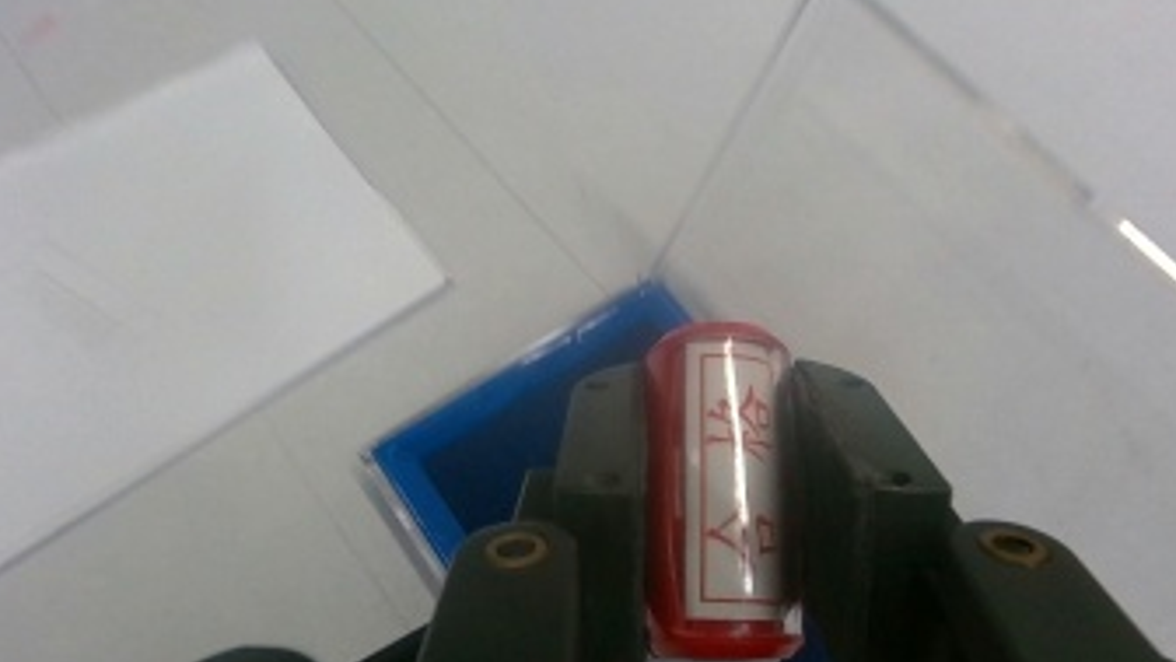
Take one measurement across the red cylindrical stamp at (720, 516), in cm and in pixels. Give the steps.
Physical size ~ 4.5 cm
Edges: (713, 323), (726, 659)
Size in pixels = sqrt((726 - 713)**2 + (659 - 323)**2) = 336 px
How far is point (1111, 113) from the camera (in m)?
0.259
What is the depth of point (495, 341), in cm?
20.5
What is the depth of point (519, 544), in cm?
7.3
